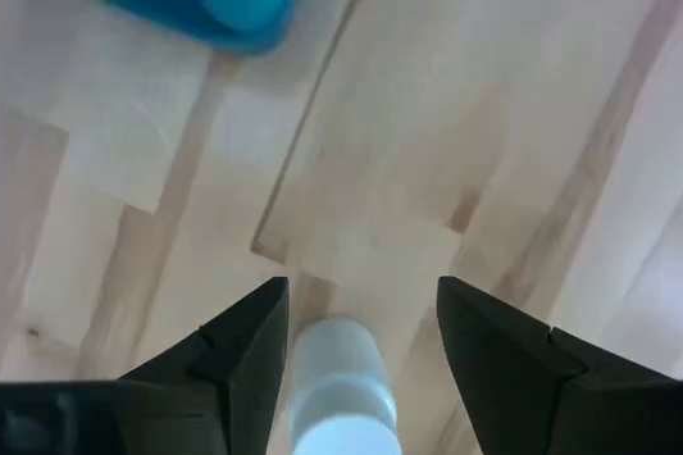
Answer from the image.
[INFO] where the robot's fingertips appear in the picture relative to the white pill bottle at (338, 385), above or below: Above.
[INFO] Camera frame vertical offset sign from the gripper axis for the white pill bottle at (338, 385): Down.
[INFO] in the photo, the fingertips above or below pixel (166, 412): Above.
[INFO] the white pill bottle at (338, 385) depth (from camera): 14 centimetres.
